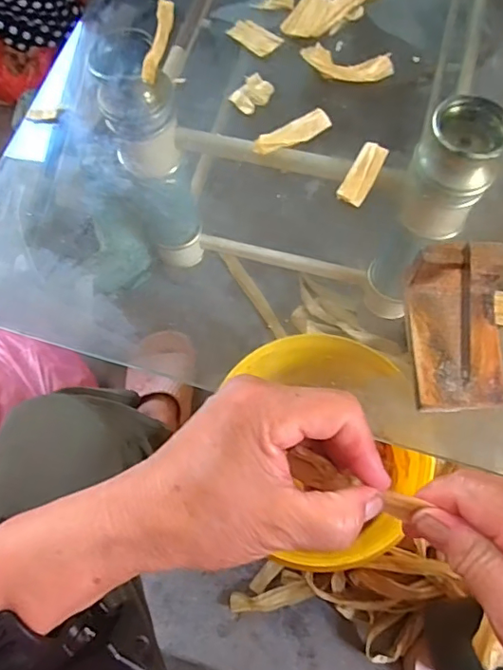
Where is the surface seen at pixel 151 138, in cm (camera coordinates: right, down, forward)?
(-11.3, -22.2, 59.8)

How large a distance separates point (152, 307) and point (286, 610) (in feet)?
1.654

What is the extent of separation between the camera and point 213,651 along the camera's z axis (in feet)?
2.436

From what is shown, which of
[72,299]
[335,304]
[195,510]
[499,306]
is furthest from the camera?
[335,304]

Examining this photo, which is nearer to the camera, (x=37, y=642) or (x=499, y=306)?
(x=37, y=642)

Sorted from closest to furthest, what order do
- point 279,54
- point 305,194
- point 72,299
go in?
point 305,194 → point 279,54 → point 72,299

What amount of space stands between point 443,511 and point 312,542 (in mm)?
62

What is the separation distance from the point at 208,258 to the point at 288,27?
0.427 metres

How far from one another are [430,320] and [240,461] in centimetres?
22.9

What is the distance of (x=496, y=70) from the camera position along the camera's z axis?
0.756 metres

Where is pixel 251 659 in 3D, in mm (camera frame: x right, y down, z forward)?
(-1, 445, 728)

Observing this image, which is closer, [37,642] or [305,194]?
[37,642]

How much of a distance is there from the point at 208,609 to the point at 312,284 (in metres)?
0.534

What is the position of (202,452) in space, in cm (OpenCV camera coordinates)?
(-2.0, 4.7, 21.3)

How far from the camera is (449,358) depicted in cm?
37.7

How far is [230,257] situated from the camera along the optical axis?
2.932 ft

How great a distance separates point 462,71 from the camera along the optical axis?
622 millimetres

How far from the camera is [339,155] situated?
465 millimetres

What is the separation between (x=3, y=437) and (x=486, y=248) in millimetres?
368

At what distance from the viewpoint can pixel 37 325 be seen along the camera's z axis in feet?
2.481

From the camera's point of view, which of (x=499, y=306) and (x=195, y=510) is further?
(x=499, y=306)

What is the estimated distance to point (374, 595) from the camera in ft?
2.311

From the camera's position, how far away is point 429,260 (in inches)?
14.38
